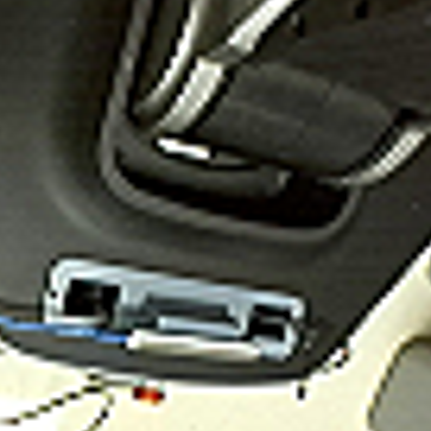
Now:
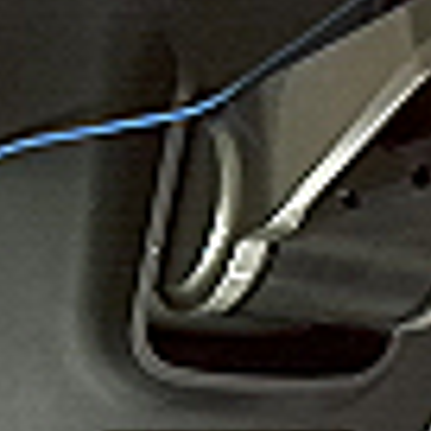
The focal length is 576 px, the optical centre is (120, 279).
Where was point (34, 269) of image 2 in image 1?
[12, 79]
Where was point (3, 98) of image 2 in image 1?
out of view
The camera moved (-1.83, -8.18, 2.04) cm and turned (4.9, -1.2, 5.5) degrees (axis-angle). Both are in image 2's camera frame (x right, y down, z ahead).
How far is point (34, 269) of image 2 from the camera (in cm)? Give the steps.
In image 1: (12, 79)
Lens distortion: small
Without the rotation = (12, 79) rotated by (-4.9, 1.2, -5.5) degrees = (11, 144)
Disparity in y = 144 - 269 = -125 px
Pixels from centre = 144 - 279 = -135 px
Depth = (focal length * move down - pixels from centre * move ahead) / disparity = (576 * (-8.18) - (-135) * 2.04) / (-125) = (-4711.68 - (-275.4)) / (-125) = -4436.28 / (-125) = 35.5 cm
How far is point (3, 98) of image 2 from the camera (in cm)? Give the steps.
In image 1: out of view, so can't triangulate
Depth ~ 33.1 cm
